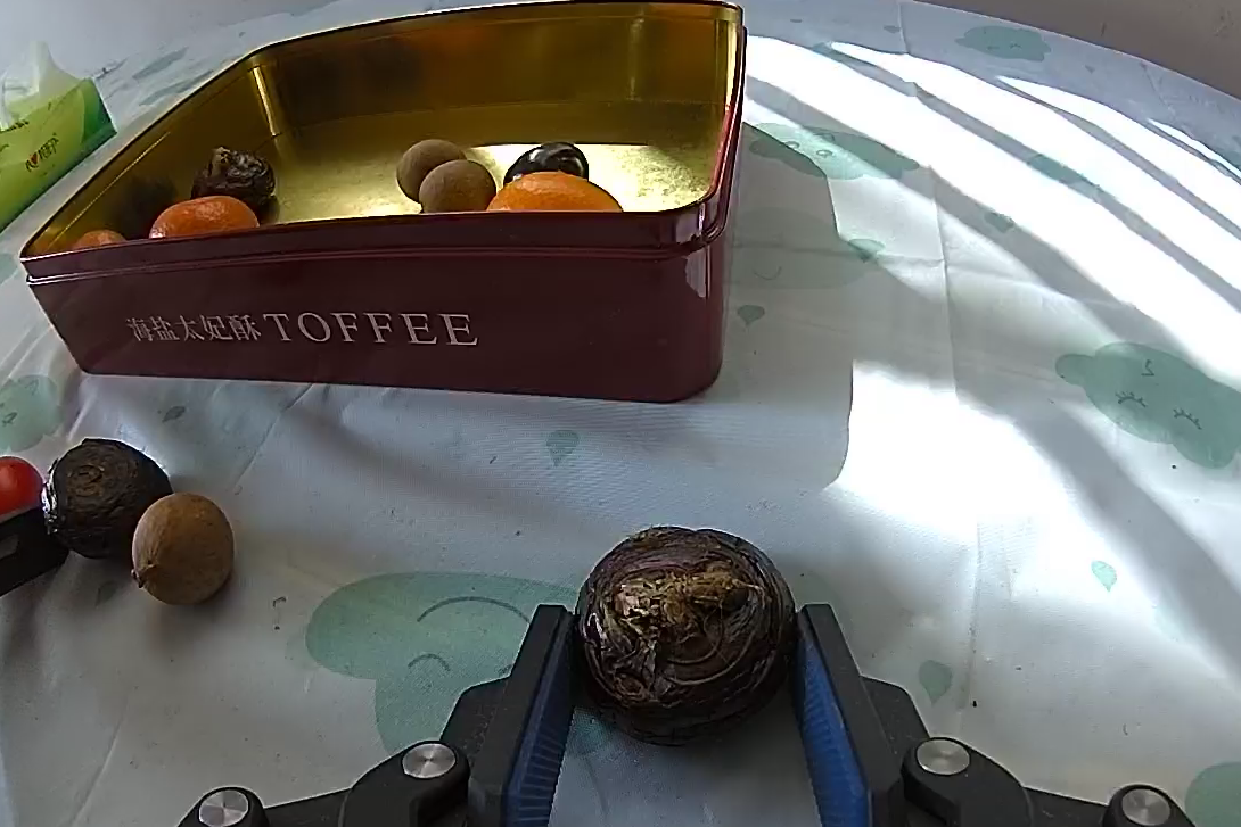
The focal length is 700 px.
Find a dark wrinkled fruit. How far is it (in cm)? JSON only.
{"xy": [682, 613], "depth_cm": 10.7}
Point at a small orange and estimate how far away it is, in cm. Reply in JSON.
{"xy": [207, 213], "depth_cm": 18.1}
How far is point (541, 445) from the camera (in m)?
0.159
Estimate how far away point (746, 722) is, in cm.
11.8
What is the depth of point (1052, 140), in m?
0.274
